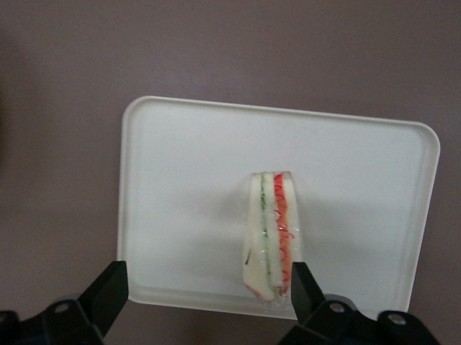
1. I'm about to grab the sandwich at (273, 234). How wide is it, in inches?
Roughly 2.6 in.
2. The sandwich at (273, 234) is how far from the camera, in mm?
Roughly 310 mm.
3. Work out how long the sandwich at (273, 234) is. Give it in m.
Roughly 0.145 m.
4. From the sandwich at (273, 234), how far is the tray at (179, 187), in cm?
Roughly 12.9 cm.
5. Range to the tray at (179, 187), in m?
Roughly 0.350 m.
